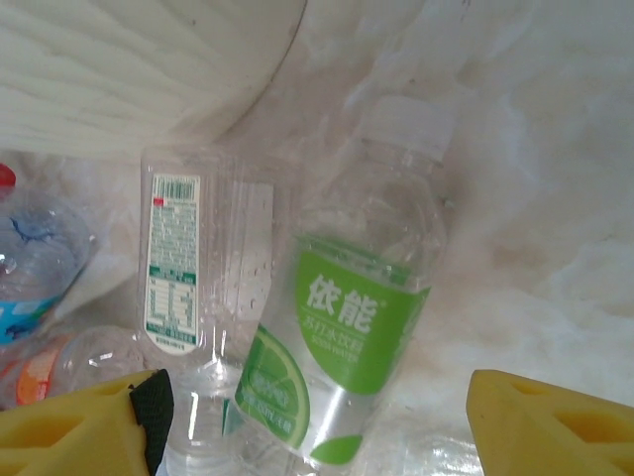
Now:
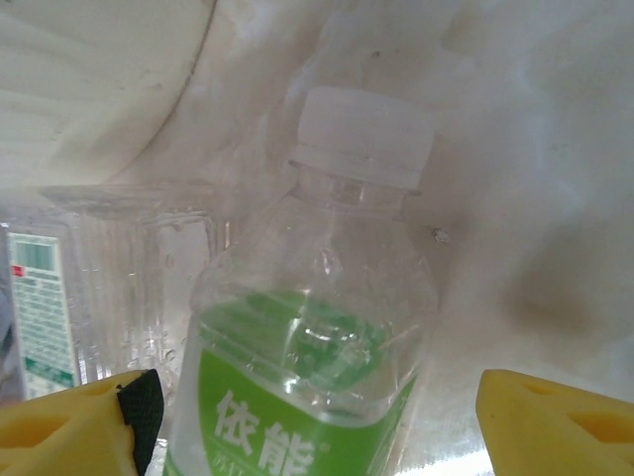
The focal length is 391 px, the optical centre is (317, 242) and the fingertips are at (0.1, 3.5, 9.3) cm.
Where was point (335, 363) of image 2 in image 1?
[393, 250]
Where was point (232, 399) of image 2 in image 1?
[322, 279]
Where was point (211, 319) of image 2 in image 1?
[309, 231]
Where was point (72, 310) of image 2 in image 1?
[203, 229]
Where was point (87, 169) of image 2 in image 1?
[187, 142]
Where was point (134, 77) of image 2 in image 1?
[238, 79]
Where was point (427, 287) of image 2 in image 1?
[442, 226]
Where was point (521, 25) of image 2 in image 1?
[508, 72]
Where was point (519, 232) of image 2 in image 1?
[498, 201]
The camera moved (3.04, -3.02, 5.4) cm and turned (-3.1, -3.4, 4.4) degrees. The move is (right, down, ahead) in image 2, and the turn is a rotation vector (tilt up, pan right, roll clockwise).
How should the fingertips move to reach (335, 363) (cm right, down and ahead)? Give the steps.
Same point in image 1: (393, 250)
Lens distortion: small
With the camera's turn undone = (393, 250) rotated by (3.1, 3.4, -4.4) degrees = (417, 222)
Parallax in y = 222 - 363 = -141 px
Pixels from centre = 222 - 242 = -20 px
Depth = (focal length * move down - pixels from centre * move ahead) / parallax = (391 * (-3.02) - (-20) * 5.4) / (-141) = (-1180.82 - (-108)) / (-141) = -1072.82 / (-141) = 7.6 cm
Right of the camera = (x - centre x) * depth / focal length = (335 - 317) * 7.6 / 391 = 0.3 cm
Down from the camera = (y - centre y) * depth / focal length = (363 - 242) * 7.6 / 391 = 2.4 cm
From the fingertips = (right, down, depth) - fingertips = (0.3, 2.4, 7.6) - (0.1, 3.5, 9.3) = (0.2, -1.1, -1.7) cm
Between the fingers? no
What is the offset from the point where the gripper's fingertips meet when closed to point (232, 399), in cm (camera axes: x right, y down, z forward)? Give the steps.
Same point in image 1: (322, 279)
Lens distortion: small
With the camera's turn undone = (322, 279) rotated by (3.1, 3.4, -4.4) degrees = (347, 256)
Parallax in y = 256 - 399 = -143 px
Pixels from centre = 256 - 242 = 14 px
Depth = (focal length * move down - pixels from centre * move ahead) / parallax = (391 * (-3.02) - 14 * 5.4) / (-143) = (-1180.82 - 75.6) / (-143) = -1256.42 / (-143) = 8.8 cm
Right of the camera = (x - centre x) * depth / focal length = (232 - 317) * 8.8 / 391 = -1.9 cm
Down from the camera = (y - centre y) * depth / focal length = (399 - 242) * 8.8 / 391 = 3.5 cm
From the fingertips = (right, down, depth) - fingertips = (-1.9, 3.5, 8.8) - (0.1, 3.5, 9.3) = (-2.0, 0.0, -0.5) cm
Between the fingers? yes
